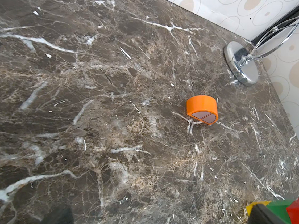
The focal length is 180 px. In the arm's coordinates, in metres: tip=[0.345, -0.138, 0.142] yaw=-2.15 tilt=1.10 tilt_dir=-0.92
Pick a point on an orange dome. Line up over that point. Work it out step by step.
Orange dome: pixel (202, 109)
Where the gripper would land: (90, 219)
Gap right in the picture ≈ 0.160 m
Gap up in the picture ≈ 0.164 m
Picture right, in the arm's axes = (cos(yaw), sin(yaw)) = (cos(-2.15), sin(-2.15)) = (-0.547, -0.837)
Picture up, in the arm's axes = (-sin(yaw), cos(yaw)) = (0.837, -0.547)
Move = gap right × picture right + gap up × picture up = 0.160 × (-0.547, -0.837) + 0.164 × (0.837, -0.547) = (0.050, -0.224) m
Goal = tip + move = (0.345, -0.138) + (0.050, -0.224) = (0.395, -0.362) m
Distance to move = √(0.050² + (-0.224)²) = 0.230 m
Lined up to begin with (within 0.02 m)? 0.230 ≥ 0.02, so no
